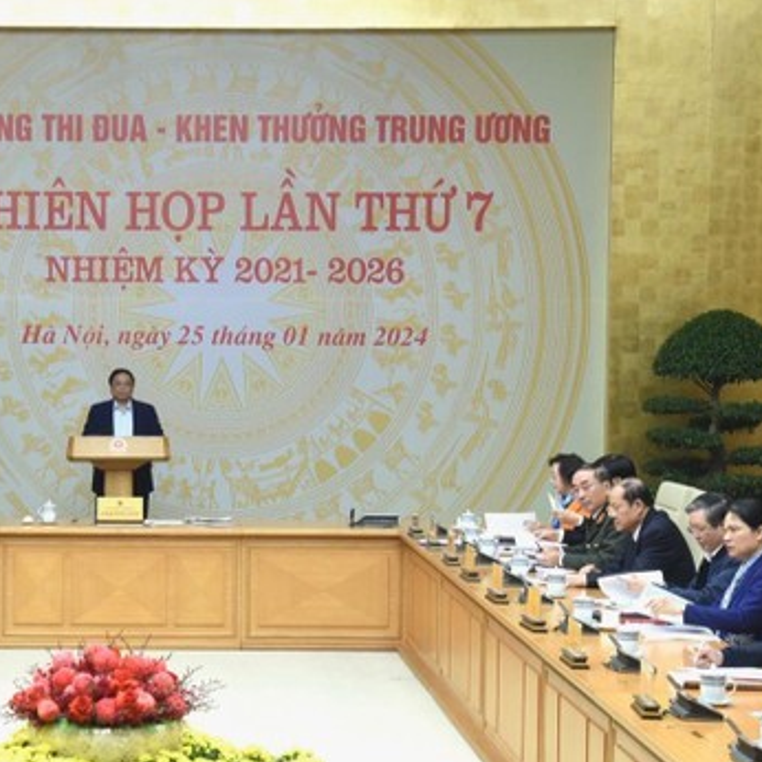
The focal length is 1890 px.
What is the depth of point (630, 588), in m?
7.719
